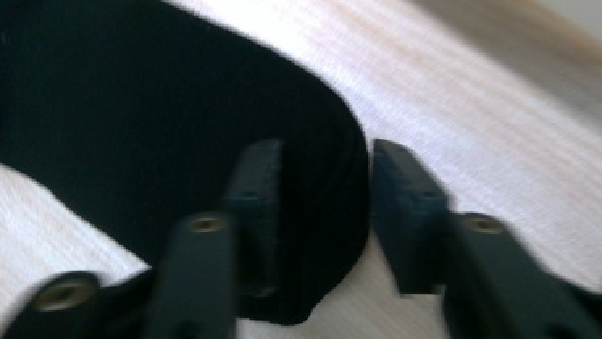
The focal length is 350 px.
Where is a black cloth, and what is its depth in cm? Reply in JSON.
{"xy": [115, 97], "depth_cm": 11.5}
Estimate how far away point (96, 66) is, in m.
0.118
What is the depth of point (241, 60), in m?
0.111
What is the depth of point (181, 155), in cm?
11.0
